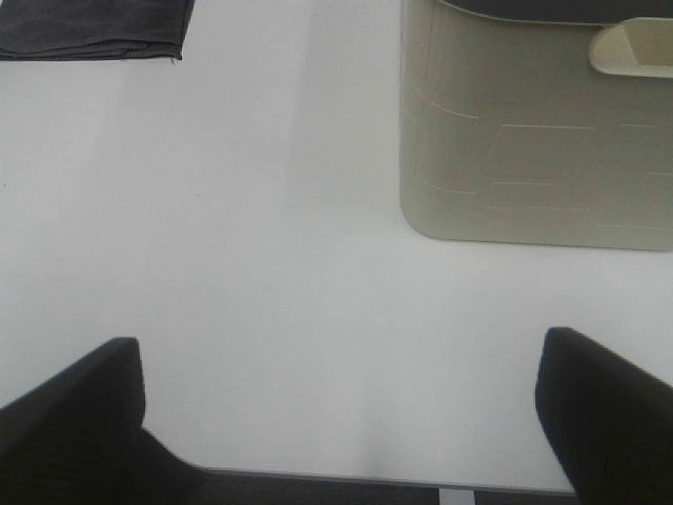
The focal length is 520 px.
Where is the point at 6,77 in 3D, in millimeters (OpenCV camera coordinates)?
(-305, -145, 491)

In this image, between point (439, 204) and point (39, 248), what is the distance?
0.953 feet

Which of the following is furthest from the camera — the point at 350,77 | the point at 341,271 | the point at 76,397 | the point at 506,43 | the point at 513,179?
the point at 350,77

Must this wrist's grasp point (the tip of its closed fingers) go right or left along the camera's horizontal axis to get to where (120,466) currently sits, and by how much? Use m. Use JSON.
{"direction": "left", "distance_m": 0.044}

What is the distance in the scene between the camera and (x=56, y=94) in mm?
479

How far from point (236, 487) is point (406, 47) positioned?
0.26 meters

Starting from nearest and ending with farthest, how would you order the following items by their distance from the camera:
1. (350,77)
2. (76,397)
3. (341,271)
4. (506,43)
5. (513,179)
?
1. (76,397)
2. (506,43)
3. (513,179)
4. (341,271)
5. (350,77)

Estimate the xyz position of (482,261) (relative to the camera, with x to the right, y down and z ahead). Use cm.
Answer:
(10.6, 2.0, 38.3)

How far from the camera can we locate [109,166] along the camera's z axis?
0.43 meters

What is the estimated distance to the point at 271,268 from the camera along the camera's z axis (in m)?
0.38

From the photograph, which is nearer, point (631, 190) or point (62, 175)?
point (631, 190)

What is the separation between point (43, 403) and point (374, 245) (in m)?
0.31

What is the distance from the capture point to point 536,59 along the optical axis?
9.40 inches

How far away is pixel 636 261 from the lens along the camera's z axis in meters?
0.38

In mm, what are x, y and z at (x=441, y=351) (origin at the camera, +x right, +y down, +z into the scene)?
(68, 77, 346)

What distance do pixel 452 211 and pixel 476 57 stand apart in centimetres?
13.4

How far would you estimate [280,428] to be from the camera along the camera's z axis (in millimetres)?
320

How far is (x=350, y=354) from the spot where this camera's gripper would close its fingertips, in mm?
230

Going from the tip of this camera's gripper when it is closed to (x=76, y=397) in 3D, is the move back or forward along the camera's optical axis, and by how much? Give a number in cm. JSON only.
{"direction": "back", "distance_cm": 2.9}

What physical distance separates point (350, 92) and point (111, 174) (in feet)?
0.71

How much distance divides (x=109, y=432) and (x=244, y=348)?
247mm

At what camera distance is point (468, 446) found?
1.029 feet

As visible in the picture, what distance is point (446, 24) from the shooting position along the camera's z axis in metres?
0.23

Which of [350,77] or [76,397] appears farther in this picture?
[350,77]

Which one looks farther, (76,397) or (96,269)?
(96,269)

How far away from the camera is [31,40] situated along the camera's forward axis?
51.5cm

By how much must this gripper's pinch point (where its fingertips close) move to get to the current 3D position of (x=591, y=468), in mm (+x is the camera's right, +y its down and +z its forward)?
(48, 13, -20)
